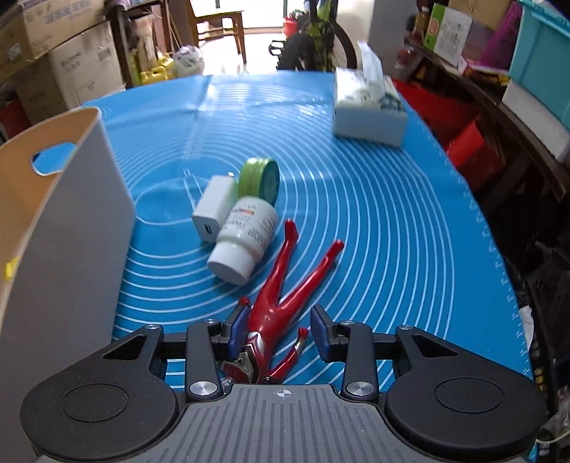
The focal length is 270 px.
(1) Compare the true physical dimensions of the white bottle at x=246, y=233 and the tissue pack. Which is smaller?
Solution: white bottle
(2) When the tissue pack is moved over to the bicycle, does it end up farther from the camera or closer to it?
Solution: farther
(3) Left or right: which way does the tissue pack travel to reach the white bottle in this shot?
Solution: left
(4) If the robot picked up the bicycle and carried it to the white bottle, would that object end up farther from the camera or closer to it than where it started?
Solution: closer
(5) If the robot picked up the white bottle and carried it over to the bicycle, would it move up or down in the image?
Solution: up
